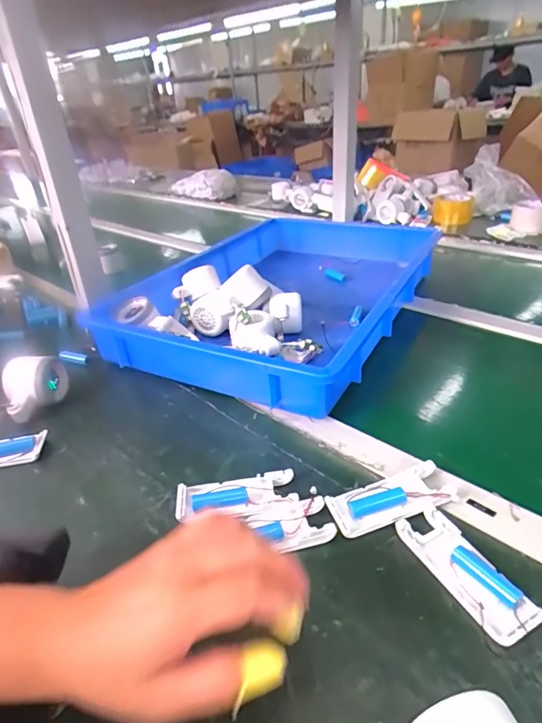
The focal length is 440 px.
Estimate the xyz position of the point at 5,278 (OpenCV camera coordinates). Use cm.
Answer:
(-53.0, -16.7, 88.3)

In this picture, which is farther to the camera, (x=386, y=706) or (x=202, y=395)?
(x=202, y=395)

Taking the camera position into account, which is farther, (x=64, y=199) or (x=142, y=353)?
(x=64, y=199)

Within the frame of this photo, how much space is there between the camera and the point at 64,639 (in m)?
0.229

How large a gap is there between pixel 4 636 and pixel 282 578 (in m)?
0.150

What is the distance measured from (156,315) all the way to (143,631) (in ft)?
1.418

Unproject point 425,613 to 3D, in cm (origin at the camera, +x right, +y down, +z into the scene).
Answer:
(10.7, 17.5, 30.6)

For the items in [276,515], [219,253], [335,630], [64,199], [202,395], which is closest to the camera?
[335,630]

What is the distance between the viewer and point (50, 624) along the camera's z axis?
0.768 feet

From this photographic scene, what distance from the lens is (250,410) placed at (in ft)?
1.648

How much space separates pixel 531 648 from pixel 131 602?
254 mm

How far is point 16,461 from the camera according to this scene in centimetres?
45.9

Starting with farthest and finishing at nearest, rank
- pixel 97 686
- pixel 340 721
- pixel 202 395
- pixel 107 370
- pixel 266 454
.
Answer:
1. pixel 107 370
2. pixel 202 395
3. pixel 266 454
4. pixel 340 721
5. pixel 97 686

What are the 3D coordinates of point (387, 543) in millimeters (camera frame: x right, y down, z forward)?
(93, 146, 354)

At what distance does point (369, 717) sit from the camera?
10.24 inches

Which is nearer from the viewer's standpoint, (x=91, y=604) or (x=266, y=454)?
(x=91, y=604)

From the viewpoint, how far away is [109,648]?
0.223 m

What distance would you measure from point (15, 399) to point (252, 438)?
11.21 inches

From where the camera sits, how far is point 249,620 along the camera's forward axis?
23.2cm

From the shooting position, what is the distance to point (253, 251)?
2.912ft

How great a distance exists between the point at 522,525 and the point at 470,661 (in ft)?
0.407

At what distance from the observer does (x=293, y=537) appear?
1.167 feet

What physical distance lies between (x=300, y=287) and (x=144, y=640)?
620 mm
